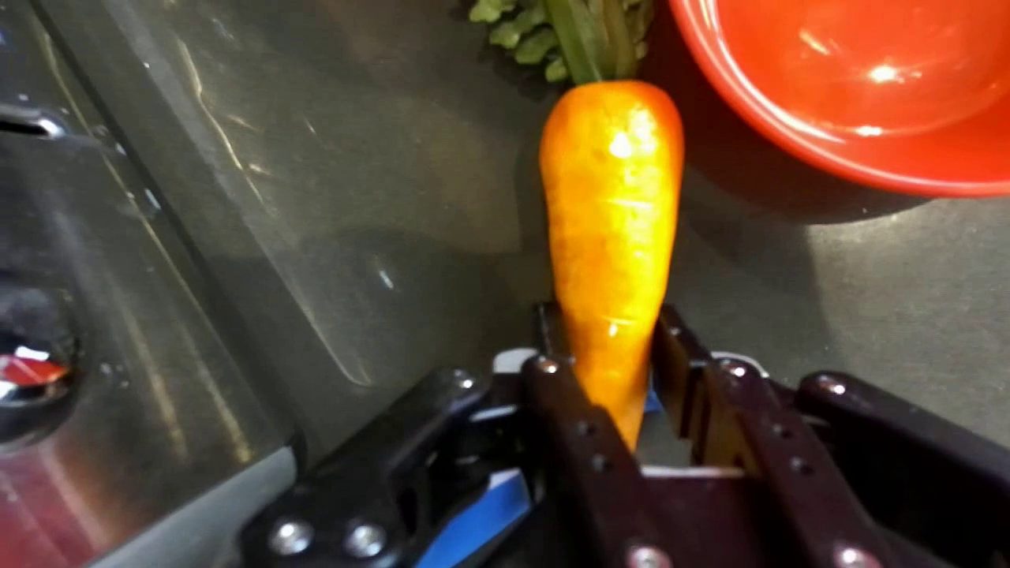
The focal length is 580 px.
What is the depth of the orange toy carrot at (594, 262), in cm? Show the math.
Real size ~ 3.2 cm
Edges: (551, 258), (669, 270)
Size in the image = sqrt((669 - 551)**2 + (270 - 258)**2) = 119 px
Depth = focal length * real size / size in the image = 580 * 3.2 / 119 = 15.6 cm
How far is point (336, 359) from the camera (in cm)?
21.4
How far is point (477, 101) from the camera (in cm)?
19.7
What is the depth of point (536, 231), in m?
0.197
